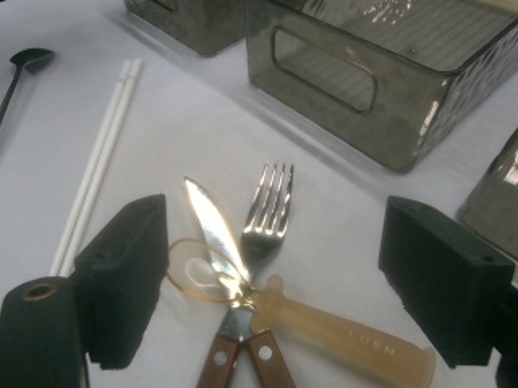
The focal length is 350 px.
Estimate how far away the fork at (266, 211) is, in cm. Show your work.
Real size: about 2.4 cm
Endpoints: (250, 206), (287, 219)
Size in the image = sqrt((287 - 250)^2 + (219 - 206)^2) = 39 px
Depth = focal length * real size / size in the image = 350 * 2.4 / 39 = 21.5 cm
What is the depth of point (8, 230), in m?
0.220
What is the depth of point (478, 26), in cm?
32.6
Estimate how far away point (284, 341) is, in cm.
17.0
